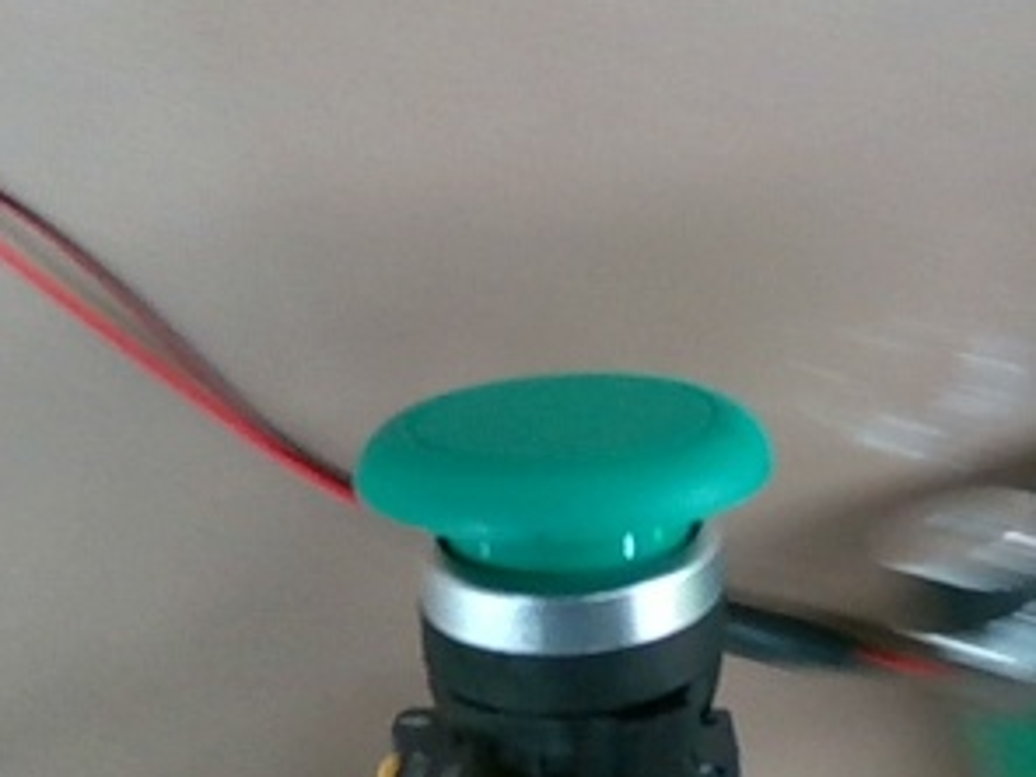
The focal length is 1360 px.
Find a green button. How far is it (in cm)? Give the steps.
Location: (568, 481)
Edge pixels: (358, 483), (761, 483)
Span in pixels = 761 − 358 = 403 px
Physical span ≈ 3.9 cm
Depth = focal length × physical span / span in pixels = 1360 × 3.9 / 403 = 13.2 cm
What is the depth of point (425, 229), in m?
0.264
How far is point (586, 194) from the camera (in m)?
0.262
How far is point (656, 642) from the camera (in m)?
0.126
